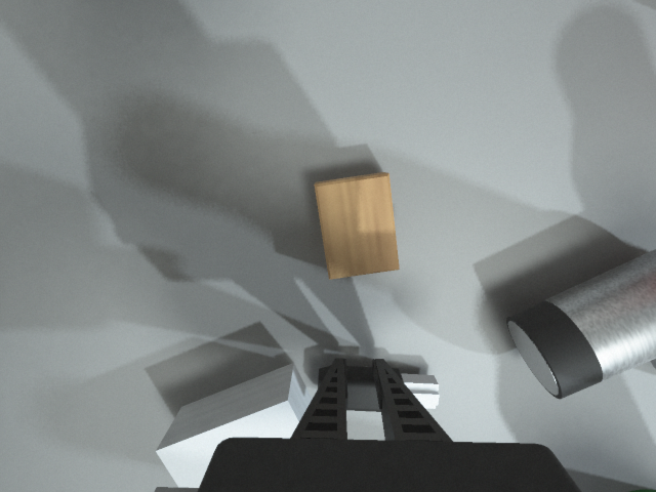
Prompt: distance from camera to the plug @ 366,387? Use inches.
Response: 5.8 inches

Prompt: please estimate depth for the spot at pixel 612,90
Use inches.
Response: 5.3 inches

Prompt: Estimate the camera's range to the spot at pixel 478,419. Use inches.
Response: 6.6 inches

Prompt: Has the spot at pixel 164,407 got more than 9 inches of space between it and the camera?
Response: No

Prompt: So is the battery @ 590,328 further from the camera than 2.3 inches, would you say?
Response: Yes

